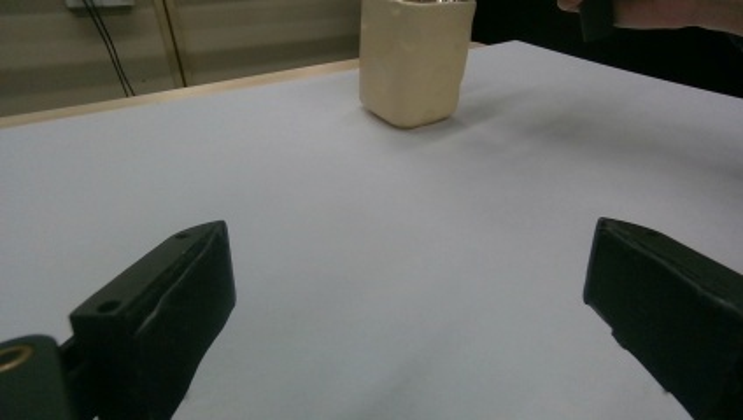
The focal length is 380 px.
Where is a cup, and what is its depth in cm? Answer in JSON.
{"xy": [417, 60], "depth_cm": 31.7}
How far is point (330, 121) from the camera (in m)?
0.37
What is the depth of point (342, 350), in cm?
17.6
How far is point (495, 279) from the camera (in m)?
0.22
